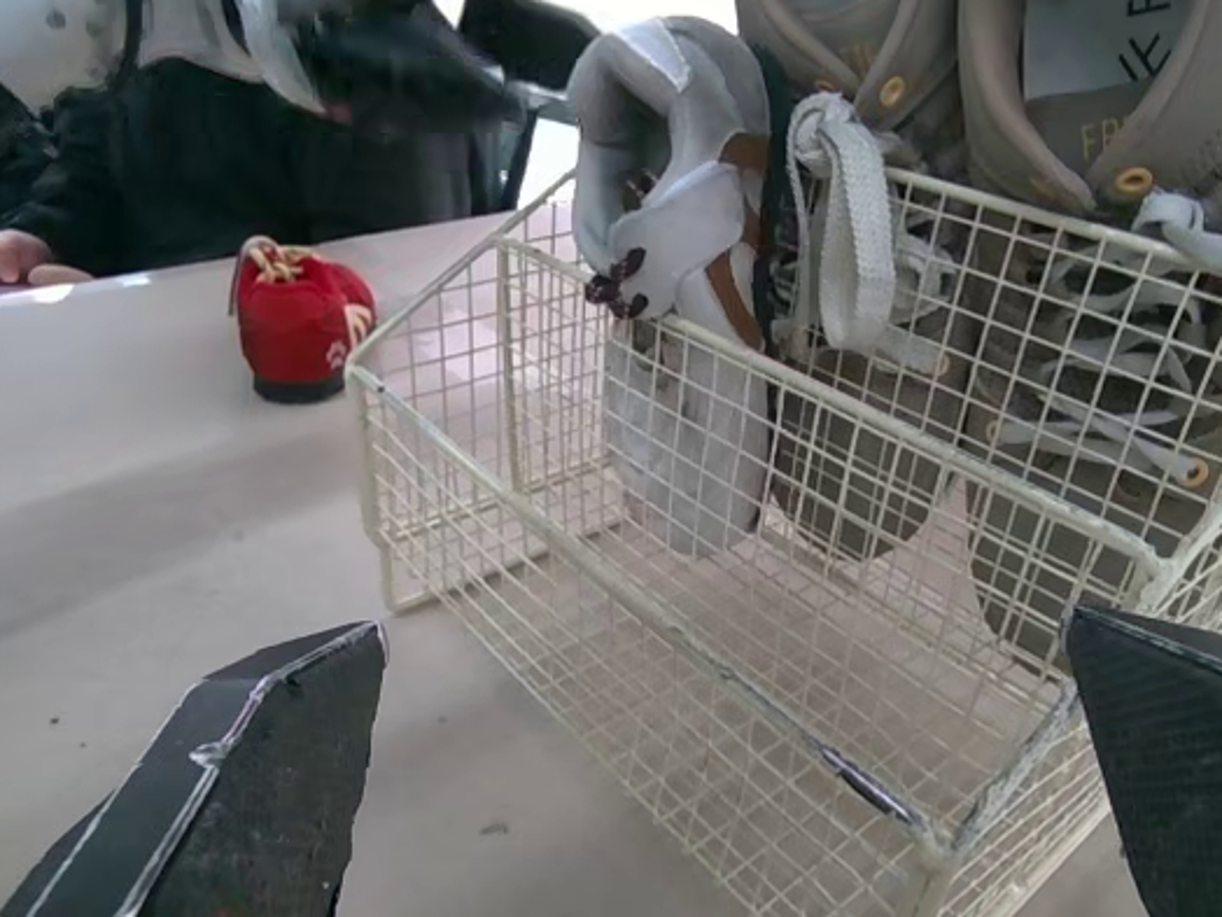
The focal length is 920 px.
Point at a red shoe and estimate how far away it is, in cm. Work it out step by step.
Location: (306, 309)
Edge pixels: (273, 400), (317, 255)
Span in the image = sqrt((317 - 273)^2 + (400 - 255)^2) = 152 px
Actual span: about 8.7 cm
Distance = focal length * actual span / span in the image = 920 * 8.7 / 152 = 52.7 cm
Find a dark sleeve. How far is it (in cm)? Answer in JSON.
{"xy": [73, 211], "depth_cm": 87.0}
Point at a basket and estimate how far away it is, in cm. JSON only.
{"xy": [824, 654], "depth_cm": 36.7}
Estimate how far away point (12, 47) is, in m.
0.31
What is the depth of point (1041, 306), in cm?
25.6
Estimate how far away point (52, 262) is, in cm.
85.4
